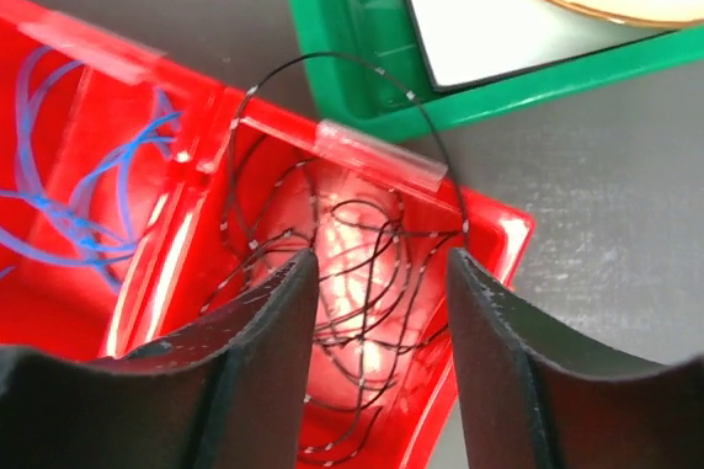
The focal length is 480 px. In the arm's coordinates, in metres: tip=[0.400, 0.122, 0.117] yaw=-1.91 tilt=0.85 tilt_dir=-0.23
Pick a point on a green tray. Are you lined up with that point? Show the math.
Green tray: at (348, 4)
Spot straight below the gripper: (406, 227)
Gap right in the picture ≈ -0.028 m
Gap up in the picture ≈ 0.108 m
Picture right, in the arm's axes = (cos(yaw), sin(yaw)) = (cos(-1.91), sin(-1.91)) = (-0.333, -0.943)
Picture up, in the arm's axes = (-sin(yaw), cos(yaw)) = (0.943, -0.333)
Move = gap right × picture right + gap up × picture up = -0.028 × (-0.333, -0.943) + 0.108 × (0.943, -0.333) = (0.111, -0.010) m
Target = tip + move = (0.400, 0.122) + (0.111, -0.010) = (0.511, 0.112) m
Length of the move = √(0.111² + (-0.010)²) = 0.111 m
Lined up (within 0.02 m)? 0.111 ≥ 0.02, so no
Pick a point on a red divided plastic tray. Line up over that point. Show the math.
Red divided plastic tray: at (62, 310)
Spot straight below the gripper: (406, 227)
Gap right in the picture ≈ -0.188 m
Gap up in the picture ≈ -0.049 m
Picture right, in the arm's axes = (cos(yaw), sin(yaw)) = (cos(-1.91), sin(-1.91)) = (-0.333, -0.943)
Picture up, in the arm's axes = (-sin(yaw), cos(yaw)) = (0.943, -0.333)
Move = gap right × picture right + gap up × picture up = -0.188 × (-0.333, -0.943) + (-0.049) × (0.943, -0.333) = (0.016, 0.194) m
Target = tip + move = (0.400, 0.122) + (0.016, 0.194) = (0.416, 0.316) m
Length of the move = √(0.016² + 0.194²) = 0.195 m
Lined up to begin with (within 0.02 m)? 0.195 ≥ 0.02, so no
